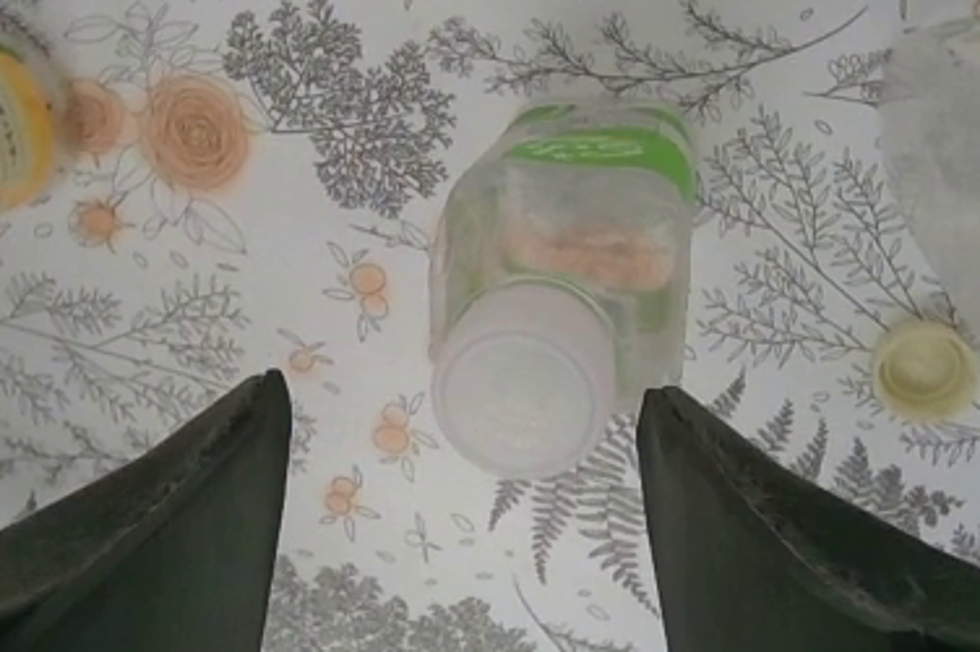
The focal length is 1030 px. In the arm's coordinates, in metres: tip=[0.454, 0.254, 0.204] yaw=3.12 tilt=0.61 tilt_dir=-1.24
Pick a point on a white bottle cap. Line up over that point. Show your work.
White bottle cap: pixel (525, 369)
Where the gripper would land: (506, 326)
Offset right in the picture ≈ 0.003 m
Offset up in the picture ≈ -0.008 m
Picture right, in the arm's axes = (cos(yaw), sin(yaw)) = (cos(3.12), sin(3.12)) = (-1.000, 0.022)
Picture up, in the arm's axes = (-sin(yaw), cos(yaw)) = (-0.022, -1.000)
Move = offset right × picture right + offset up × picture up = 0.003 × (-1.000, 0.022) + (-0.008) × (-0.022, -1.000) = (-0.003, 0.008) m
Goal = tip + move = (0.454, 0.254) + (-0.003, 0.008) = (0.451, 0.262) m
Length of the move = √((-0.003)² + 0.008²) = 0.009 m
Lined up before moving (within 0.02 m)? 0.009 < 0.02, so yes
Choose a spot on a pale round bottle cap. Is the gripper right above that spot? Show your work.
Pale round bottle cap: pixel (923, 361)
Where the gripper would land: (506, 326)
Offset right in the picture ≈ 0.101 m
Offset up in the picture ≈ -0.060 m
Picture right, in the arm's axes = (cos(yaw), sin(yaw)) = (cos(3.12), sin(3.12)) = (-1.000, 0.022)
Picture up, in the arm's axes = (-sin(yaw), cos(yaw)) = (-0.022, -1.000)
Move = offset right × picture right + offset up × picture up = 0.101 × (-1.000, 0.022) + (-0.060) × (-0.022, -1.000) = (-0.100, 0.062) m
Goal = tip + move = (0.454, 0.254) + (-0.100, 0.062) = (0.354, 0.316) m
Length of the move = √((-0.100)² + 0.062²) = 0.118 m
Lined up (within 0.02 m)? 0.118 ≥ 0.02, so no
